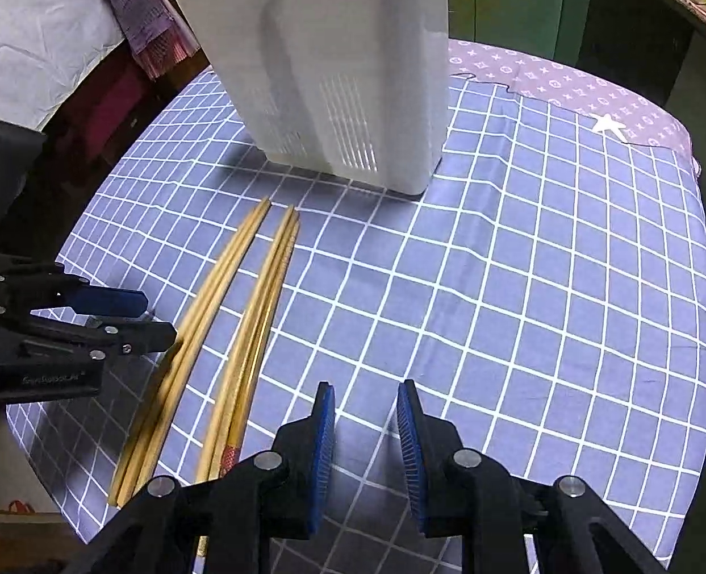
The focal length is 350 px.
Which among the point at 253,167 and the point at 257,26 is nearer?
the point at 257,26

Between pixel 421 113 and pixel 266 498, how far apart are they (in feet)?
0.571

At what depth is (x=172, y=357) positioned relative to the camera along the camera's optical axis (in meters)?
0.205

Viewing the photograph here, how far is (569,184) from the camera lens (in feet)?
0.683

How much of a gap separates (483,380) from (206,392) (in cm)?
15.9

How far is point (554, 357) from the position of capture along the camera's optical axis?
0.164m

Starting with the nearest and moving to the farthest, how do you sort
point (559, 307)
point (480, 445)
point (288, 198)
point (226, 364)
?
point (480, 445)
point (559, 307)
point (226, 364)
point (288, 198)

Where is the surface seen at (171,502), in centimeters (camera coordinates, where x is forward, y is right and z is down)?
(5.9, -4.1, 4.7)

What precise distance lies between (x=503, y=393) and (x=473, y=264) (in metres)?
0.076

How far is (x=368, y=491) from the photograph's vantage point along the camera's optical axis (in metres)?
0.154

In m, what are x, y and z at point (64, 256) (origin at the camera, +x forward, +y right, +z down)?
(0.287, -0.318, -0.040)

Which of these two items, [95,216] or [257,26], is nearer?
[257,26]

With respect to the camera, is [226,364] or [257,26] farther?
[226,364]

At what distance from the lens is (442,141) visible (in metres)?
0.214

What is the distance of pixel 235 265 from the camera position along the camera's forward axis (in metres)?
0.223

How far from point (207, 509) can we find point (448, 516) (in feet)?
0.179

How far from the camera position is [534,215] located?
20.3cm

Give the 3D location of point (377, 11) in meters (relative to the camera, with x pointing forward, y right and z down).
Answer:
(0.108, 0.009, -0.111)

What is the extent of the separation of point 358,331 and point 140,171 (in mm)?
301

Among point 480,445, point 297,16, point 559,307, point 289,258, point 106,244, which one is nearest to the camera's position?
point 297,16

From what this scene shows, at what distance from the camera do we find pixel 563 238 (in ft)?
0.630

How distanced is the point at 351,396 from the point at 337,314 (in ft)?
0.155

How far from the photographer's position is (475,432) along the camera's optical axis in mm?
157
